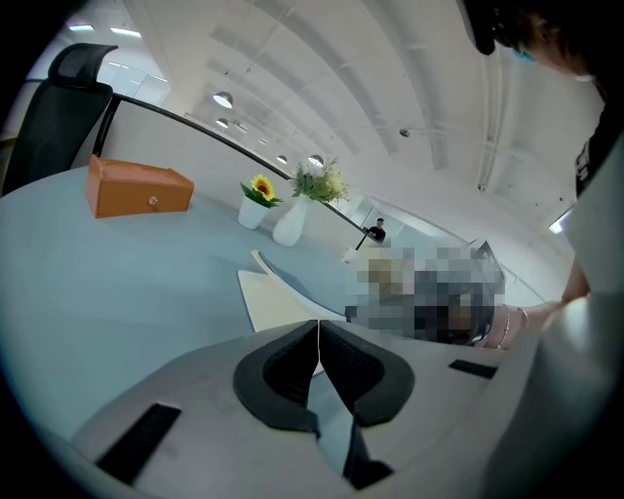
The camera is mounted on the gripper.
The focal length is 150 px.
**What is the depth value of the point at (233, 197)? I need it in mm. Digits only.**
587

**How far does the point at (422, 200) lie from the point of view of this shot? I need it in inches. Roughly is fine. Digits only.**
118

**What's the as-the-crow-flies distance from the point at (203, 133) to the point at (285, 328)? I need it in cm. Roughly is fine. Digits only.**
71

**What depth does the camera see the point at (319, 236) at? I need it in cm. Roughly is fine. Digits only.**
101

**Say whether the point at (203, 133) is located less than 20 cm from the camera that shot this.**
No

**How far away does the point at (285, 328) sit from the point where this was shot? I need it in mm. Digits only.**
91

